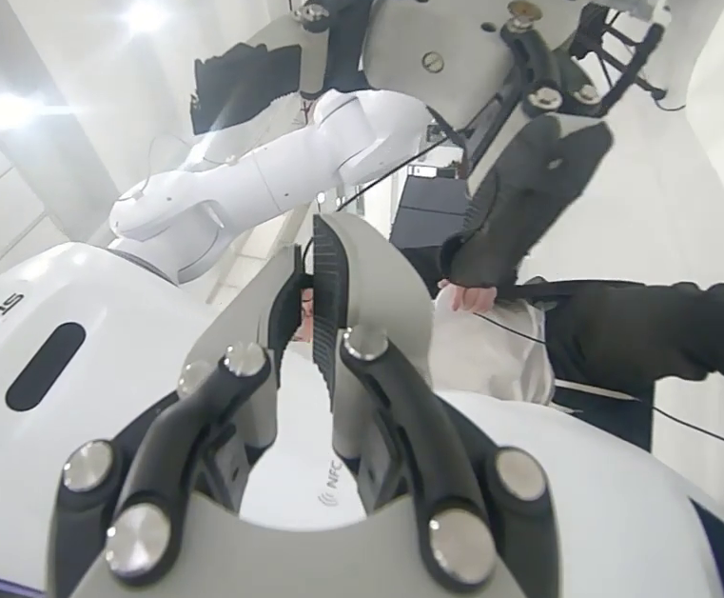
distance camera the spot at pixel <122, 118>
A rough figure will do. Reply in plain English.
Looks like 156 inches.

Is the gap between the camera and the spot at pixel <648, 288> smaller than 70 inches?
yes

Compute the norm of the vector from the spot at pixel <30, 455> to the spot at pixel <122, 118>. A rough figure will do. Reply in plain English.
They're about 190 inches apart.

The spot at pixel <592, 218> is it farther from camera than the spot at pixel <30, 455>?
yes

Let me know the depth of the spot at pixel <291, 191>. A rough figure will do. Reply in plain English.
It's about 19 inches away.

Which is the closer of the two, the spot at pixel <322, 313> or the spot at pixel <550, 363>? Reply in plain English.
Looks like the spot at pixel <322, 313>.

